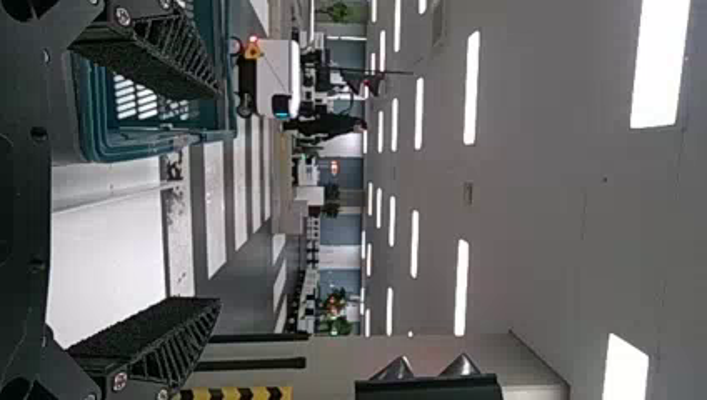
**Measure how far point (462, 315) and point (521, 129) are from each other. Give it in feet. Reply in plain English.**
The distance of point (462, 315) from point (521, 129) is about 7.8 feet.

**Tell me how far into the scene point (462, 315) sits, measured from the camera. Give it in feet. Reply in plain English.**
In this image, the depth of point (462, 315) is roughly 14.4 feet.

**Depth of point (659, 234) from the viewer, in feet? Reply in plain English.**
From where the picture was taken, point (659, 234) is about 5.9 feet away.

